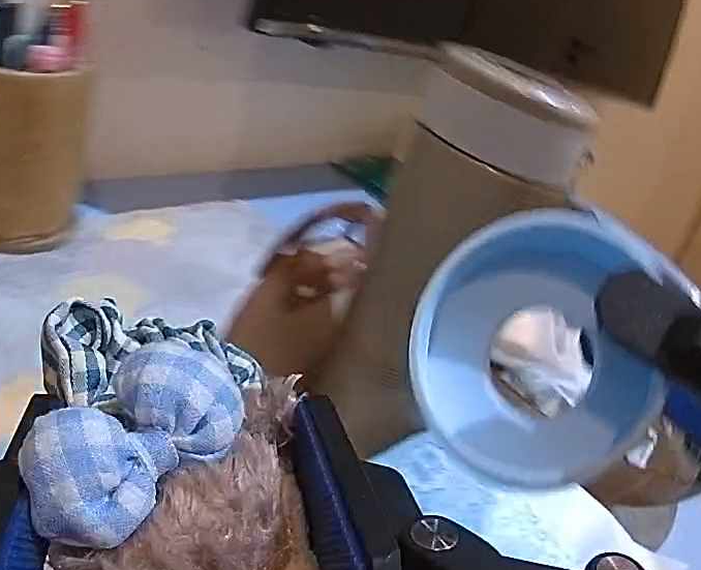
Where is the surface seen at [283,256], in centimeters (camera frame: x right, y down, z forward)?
(-3.0, -1.3, 28.6)

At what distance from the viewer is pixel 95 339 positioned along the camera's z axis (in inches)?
4.43

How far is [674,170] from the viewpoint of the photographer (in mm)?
1795

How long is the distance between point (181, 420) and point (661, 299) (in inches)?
4.08

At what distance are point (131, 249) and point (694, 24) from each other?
150.2 centimetres

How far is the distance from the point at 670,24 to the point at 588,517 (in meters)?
1.00

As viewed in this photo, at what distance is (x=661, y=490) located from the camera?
0.29 m

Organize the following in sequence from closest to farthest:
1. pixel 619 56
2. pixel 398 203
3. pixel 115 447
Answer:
pixel 115 447 < pixel 398 203 < pixel 619 56

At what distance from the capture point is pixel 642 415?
133 mm

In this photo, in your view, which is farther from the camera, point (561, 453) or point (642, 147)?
point (642, 147)

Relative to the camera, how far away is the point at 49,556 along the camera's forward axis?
0.08 m

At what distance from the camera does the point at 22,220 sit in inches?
13.40

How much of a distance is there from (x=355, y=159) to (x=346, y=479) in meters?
0.61

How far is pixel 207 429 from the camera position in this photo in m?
0.10

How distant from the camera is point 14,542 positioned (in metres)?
0.07

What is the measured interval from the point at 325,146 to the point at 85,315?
55.2 centimetres

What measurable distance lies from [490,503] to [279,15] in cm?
31.0

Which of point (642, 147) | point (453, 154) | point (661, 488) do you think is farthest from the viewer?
point (642, 147)

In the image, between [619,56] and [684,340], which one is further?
[619,56]

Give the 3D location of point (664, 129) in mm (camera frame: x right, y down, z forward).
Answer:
(857, -379, 1508)

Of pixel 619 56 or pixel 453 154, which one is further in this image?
pixel 619 56

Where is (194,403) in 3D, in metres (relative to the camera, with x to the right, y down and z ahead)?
(-0.024, 0.019, 0.099)

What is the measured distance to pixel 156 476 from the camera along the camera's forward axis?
9.1 centimetres
